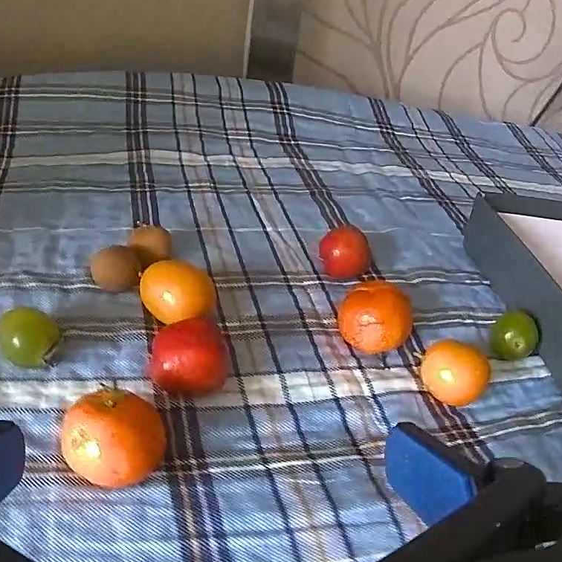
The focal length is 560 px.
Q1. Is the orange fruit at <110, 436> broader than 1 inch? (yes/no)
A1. yes

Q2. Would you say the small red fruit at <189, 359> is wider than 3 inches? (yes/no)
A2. no

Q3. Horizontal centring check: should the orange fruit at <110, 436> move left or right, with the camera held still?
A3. right

